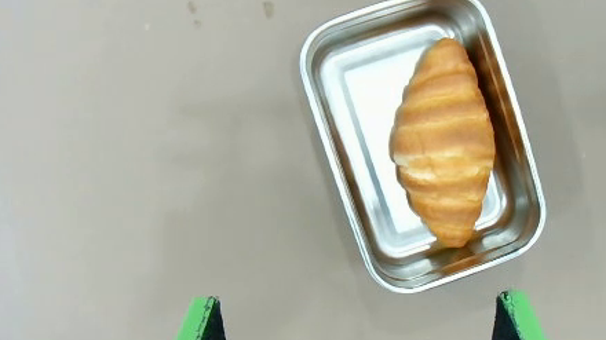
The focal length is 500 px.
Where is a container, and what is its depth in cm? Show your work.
Pixel: (360, 58)
Endpoints: (382, 2), (467, 274)
Apparent size = sqrt((467 - 382)^2 + (274 - 2)^2) = 285 px
True size: about 19.1 cm
Distance from the camera = focal length * true size / apparent size = 500 * 19.1 / 285 = 33.5 cm
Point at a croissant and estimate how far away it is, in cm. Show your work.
Pixel: (442, 145)
Endpoints: (417, 64), (471, 233)
Apparent size = sqrt((471 - 417)^2 + (233 - 64)^2) = 177 px
True size: about 12.5 cm
Distance from the camera = focal length * true size / apparent size = 500 * 12.5 / 177 = 35.3 cm
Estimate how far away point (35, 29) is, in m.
0.347
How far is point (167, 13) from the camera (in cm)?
35.0
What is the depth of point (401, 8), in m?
0.326
